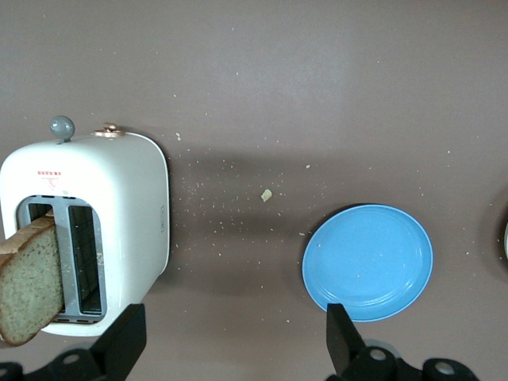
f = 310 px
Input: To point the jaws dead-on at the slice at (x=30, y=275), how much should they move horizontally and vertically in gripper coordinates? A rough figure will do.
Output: left 21 cm, down 3 cm
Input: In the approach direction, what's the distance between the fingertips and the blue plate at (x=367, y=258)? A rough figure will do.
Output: 32 cm
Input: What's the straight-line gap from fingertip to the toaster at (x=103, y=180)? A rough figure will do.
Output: 21 cm
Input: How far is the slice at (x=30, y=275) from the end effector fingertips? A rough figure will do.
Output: 24 cm
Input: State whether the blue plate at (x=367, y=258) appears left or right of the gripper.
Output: right
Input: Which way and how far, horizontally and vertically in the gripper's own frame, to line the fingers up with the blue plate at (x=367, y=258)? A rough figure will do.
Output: right 19 cm, down 7 cm
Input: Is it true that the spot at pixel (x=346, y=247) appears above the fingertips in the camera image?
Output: yes
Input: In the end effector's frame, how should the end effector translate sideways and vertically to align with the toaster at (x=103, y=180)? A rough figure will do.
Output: left 14 cm, up 6 cm
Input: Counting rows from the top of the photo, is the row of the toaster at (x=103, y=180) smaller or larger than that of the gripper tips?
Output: smaller
